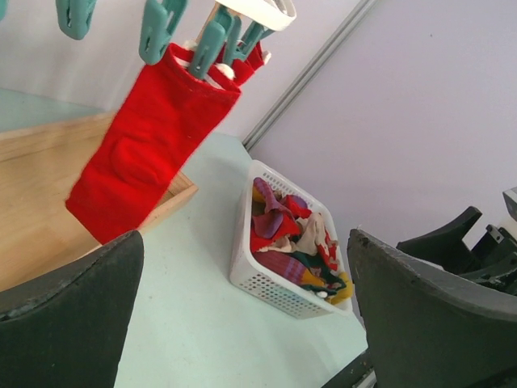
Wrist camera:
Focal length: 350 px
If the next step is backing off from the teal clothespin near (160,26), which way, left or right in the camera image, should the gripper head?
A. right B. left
A.
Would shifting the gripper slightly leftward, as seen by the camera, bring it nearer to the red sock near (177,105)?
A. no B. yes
B.
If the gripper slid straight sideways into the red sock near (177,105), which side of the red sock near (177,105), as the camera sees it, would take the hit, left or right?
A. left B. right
B.
